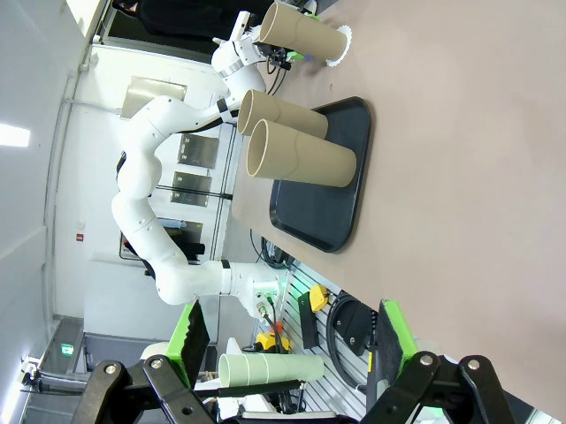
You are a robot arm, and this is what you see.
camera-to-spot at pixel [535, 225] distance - 23 cm
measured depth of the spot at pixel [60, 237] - 358 cm
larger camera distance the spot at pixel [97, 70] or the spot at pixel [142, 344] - The spot at pixel [142, 344]
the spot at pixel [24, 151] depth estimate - 231 cm
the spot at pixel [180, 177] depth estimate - 412 cm
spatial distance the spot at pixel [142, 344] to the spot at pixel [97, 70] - 391 cm
